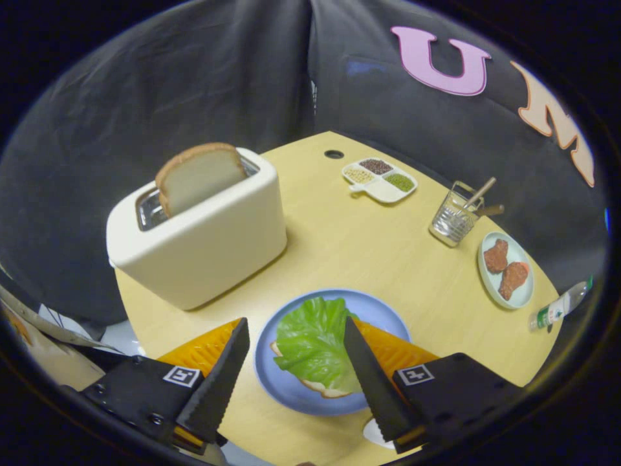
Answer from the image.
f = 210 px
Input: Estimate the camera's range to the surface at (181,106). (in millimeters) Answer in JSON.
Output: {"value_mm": 414}
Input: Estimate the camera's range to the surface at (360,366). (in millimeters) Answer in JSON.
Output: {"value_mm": 96}
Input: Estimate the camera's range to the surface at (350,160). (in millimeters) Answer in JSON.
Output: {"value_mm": 537}
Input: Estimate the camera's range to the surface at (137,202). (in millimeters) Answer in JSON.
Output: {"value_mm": 184}
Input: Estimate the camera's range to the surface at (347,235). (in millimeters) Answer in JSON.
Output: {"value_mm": 366}
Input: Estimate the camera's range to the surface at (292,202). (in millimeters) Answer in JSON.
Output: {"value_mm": 418}
